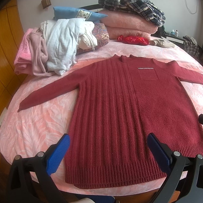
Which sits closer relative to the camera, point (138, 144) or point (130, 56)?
point (138, 144)

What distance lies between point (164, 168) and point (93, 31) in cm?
79.3

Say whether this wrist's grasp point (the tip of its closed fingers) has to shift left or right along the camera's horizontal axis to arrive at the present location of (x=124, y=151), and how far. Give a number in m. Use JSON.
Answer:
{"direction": "right", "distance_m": 0.049}

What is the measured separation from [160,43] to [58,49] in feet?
2.768

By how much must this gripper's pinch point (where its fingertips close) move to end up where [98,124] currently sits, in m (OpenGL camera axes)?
(-0.017, -0.029, -0.156)

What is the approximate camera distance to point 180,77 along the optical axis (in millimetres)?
350

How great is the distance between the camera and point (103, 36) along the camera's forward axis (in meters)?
0.574

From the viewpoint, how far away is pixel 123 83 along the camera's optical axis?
0.380 meters

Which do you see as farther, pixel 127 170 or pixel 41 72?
pixel 41 72

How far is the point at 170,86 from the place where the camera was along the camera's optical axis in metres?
0.334

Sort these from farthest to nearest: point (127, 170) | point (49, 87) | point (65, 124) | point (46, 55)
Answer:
point (46, 55)
point (49, 87)
point (65, 124)
point (127, 170)

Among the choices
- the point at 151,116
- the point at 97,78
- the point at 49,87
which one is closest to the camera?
the point at 151,116

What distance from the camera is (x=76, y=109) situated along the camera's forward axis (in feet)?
1.072

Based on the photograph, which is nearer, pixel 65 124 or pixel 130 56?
pixel 65 124

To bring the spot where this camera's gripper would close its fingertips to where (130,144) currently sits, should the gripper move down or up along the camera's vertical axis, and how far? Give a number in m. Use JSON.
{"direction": "down", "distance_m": 0.074}

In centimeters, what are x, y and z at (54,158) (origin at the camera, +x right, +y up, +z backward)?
(-4.4, -5.1, -6.9)

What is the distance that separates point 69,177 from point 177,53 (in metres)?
1.053

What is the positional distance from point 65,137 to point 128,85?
1.069 ft

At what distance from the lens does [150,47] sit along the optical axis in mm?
648

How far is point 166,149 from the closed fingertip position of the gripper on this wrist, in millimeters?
82

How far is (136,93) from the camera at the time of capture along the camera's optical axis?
0.336 meters

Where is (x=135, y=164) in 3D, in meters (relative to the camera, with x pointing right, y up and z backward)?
(0.082, -0.157, -0.190)

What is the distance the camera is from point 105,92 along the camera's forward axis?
35.9 centimetres

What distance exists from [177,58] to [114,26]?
658 mm

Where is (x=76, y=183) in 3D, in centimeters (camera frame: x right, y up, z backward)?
(-7.1, -21.0, -17.4)

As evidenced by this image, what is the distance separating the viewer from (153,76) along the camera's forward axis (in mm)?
388

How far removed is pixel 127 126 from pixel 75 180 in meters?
0.215
